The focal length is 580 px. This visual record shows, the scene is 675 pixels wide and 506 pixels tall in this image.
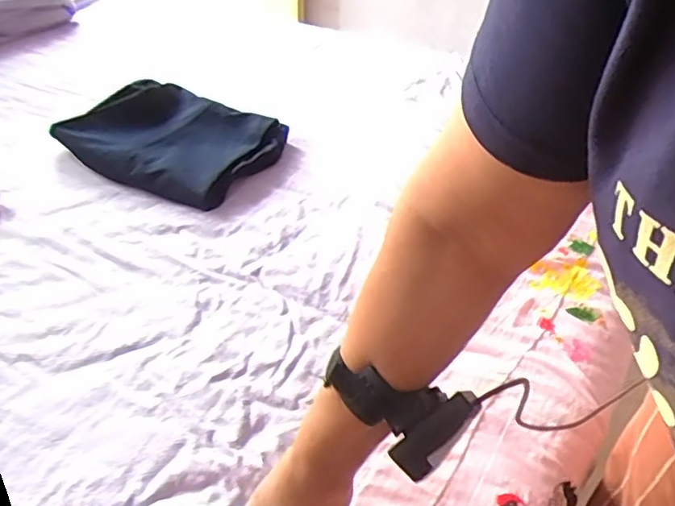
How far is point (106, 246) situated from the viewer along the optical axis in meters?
0.878

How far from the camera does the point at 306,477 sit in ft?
1.399

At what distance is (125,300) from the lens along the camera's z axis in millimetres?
796

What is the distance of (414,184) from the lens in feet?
1.107

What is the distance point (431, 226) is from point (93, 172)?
85.7 centimetres

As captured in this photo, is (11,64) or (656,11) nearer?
(656,11)

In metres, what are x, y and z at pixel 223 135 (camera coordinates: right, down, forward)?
(-0.212, -0.219, 1.084)

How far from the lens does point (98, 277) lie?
2.699 feet

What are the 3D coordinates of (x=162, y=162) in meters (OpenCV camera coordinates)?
(-0.306, -0.159, 1.015)

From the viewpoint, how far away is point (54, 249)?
0.879m

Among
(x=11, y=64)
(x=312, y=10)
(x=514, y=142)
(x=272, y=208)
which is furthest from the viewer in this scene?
(x=312, y=10)

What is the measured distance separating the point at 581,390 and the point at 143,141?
0.832 meters

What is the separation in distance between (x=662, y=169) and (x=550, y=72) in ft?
0.211

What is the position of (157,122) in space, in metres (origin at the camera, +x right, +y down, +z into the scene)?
(-0.348, -0.252, 1.122)

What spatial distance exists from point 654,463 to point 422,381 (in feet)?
0.962

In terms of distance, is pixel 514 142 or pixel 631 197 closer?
pixel 631 197

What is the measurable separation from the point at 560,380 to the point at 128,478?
0.508m

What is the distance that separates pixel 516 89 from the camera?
25.4 cm

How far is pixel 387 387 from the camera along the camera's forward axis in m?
0.390

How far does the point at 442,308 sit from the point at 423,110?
0.914 meters

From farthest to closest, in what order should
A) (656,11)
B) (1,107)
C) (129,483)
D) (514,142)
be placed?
1. (1,107)
2. (129,483)
3. (514,142)
4. (656,11)

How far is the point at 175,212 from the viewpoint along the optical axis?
94.4cm

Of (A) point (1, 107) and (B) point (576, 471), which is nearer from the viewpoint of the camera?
(B) point (576, 471)
